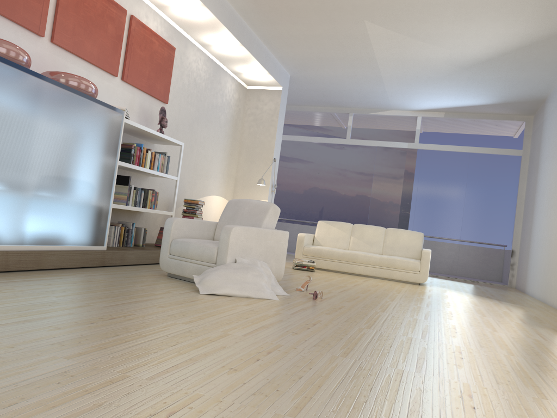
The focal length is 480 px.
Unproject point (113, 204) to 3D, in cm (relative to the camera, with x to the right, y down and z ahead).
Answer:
(-176, -4, 515)

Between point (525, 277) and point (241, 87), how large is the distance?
6310 mm

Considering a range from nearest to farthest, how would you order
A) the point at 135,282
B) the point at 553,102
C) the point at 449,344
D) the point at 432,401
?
the point at 432,401
the point at 449,344
the point at 135,282
the point at 553,102

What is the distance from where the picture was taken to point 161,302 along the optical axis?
3.25 meters

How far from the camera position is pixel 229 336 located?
254cm

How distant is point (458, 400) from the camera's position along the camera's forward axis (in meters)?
1.93

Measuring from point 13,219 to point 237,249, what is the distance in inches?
70.3

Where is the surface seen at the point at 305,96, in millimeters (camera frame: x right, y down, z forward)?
(599, -2500, 10736)

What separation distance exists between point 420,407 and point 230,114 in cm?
744

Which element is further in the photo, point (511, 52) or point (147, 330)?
point (511, 52)

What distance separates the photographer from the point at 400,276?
7564mm

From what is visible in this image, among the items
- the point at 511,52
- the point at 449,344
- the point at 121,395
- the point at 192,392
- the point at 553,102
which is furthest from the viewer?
the point at 553,102

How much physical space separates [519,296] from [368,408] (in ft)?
23.1

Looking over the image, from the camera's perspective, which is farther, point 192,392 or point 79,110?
point 79,110

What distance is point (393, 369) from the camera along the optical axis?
7.48 ft

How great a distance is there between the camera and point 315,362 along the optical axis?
7.31 feet

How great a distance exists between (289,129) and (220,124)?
7.89m

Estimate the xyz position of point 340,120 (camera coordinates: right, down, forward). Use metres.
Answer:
(1.56, -2.23, 12.15)

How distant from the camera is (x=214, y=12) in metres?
6.27

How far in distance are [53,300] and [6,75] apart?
1.76 meters

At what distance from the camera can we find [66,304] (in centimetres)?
280

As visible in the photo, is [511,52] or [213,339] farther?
[511,52]

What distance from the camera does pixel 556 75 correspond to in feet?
25.3
